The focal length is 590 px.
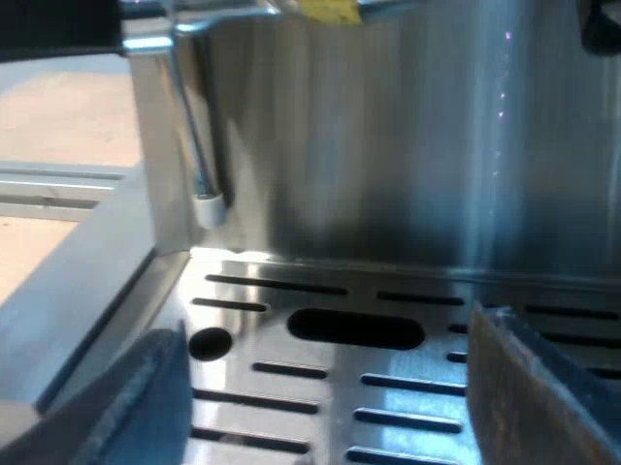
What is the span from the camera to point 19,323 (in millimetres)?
264

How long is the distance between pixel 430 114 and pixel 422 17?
0.036 meters

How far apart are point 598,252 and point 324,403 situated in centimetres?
13.2

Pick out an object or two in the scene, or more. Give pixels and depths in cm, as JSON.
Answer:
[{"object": "espresso machine", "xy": [388, 145], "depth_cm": 24.3}]

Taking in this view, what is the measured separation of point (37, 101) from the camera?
0.618m

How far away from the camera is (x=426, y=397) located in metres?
0.211

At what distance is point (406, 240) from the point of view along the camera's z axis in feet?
0.870

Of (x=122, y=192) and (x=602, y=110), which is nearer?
(x=602, y=110)

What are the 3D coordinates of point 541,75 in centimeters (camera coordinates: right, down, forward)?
(8.1, -6.2, 21.9)

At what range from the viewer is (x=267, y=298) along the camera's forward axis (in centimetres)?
25.9

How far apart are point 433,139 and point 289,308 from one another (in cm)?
9.2

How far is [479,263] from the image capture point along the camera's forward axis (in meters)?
0.263

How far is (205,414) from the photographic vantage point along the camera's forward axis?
210mm

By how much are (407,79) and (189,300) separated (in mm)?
131

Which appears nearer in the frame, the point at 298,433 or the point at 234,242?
the point at 298,433

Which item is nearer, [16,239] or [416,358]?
[416,358]

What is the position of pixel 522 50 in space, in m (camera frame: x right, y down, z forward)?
(0.073, -0.069, 0.216)

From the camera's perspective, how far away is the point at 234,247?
0.285 m
